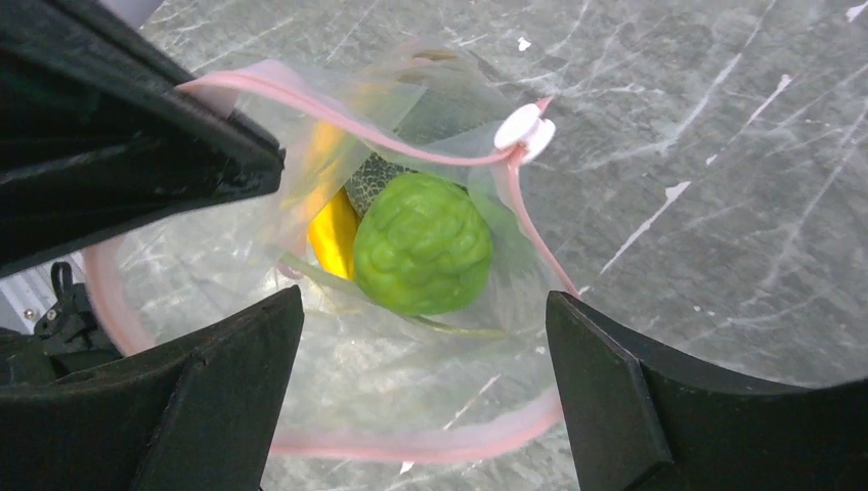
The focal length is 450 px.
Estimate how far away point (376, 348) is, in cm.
37.7
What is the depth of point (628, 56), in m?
0.368
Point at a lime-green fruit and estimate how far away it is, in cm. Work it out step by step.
Pixel: (423, 248)
Edge pixels: (358, 230), (490, 263)
Size in pixels = sqrt((490 - 358)^2 + (263 - 230)^2) = 136 px
Real size: about 7.4 cm
Depth = focal length * real size / size in pixels = 450 * 7.4 / 136 = 24.5 cm
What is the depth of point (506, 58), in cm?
38.7
